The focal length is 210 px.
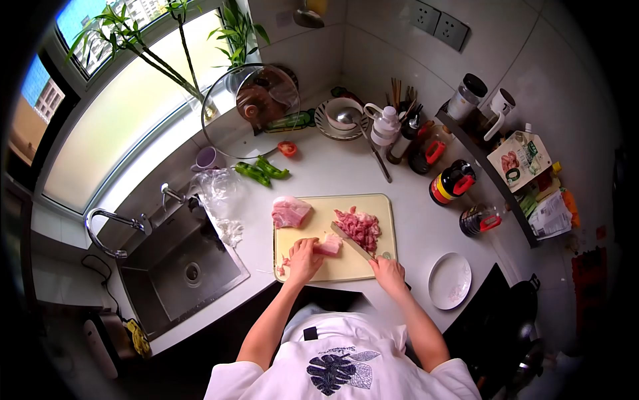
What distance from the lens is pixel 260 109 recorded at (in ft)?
2.334

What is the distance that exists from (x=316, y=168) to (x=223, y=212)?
1.182 ft

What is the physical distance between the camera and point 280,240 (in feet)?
2.098

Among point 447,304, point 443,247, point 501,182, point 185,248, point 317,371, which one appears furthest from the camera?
point 185,248

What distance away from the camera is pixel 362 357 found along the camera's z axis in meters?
0.247

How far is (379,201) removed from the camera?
668 millimetres

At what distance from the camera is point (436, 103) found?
560 millimetres

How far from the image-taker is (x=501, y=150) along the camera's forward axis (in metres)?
0.365

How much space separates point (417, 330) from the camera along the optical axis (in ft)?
1.148

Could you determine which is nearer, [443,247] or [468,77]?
[468,77]

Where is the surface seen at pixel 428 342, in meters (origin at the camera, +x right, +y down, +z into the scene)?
(0.248, 0.319, 0.315)

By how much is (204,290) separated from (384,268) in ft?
2.568

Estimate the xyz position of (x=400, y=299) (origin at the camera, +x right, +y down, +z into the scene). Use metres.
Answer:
(0.204, 0.244, 0.417)

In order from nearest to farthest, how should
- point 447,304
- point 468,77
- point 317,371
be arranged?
point 317,371
point 468,77
point 447,304

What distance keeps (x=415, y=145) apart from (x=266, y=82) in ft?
1.816

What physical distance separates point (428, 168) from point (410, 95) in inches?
11.21

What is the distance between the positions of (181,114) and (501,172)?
1084 millimetres

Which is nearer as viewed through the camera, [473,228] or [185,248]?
[473,228]

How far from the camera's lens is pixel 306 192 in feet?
2.267

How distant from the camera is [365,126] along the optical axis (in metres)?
0.712

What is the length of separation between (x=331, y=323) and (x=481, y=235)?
66.5 centimetres

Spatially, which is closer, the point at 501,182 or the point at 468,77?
the point at 468,77

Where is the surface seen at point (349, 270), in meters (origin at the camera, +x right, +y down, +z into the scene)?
(0.106, 0.223, 0.595)
